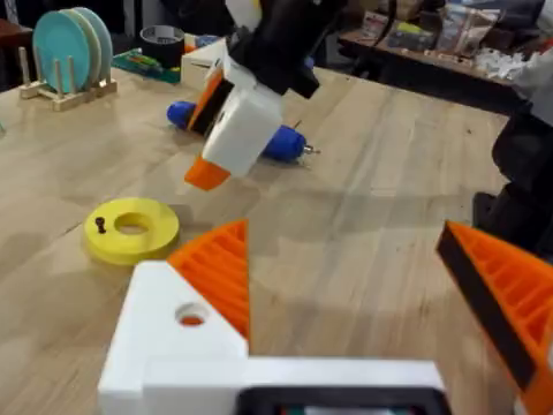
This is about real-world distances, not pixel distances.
* **the spot at pixel <394, 66> distance from the spot at pixel <256, 354>:** 166 centimetres
* **sensor-to-spot at pixel <7, 233> distance:** 39 centimetres
* **camera depth of the spot at pixel <469, 233>:** 19 centimetres
* **Euclidean the spot at pixel <469, 233>–the spot at pixel <7, 233>:** 39 centimetres
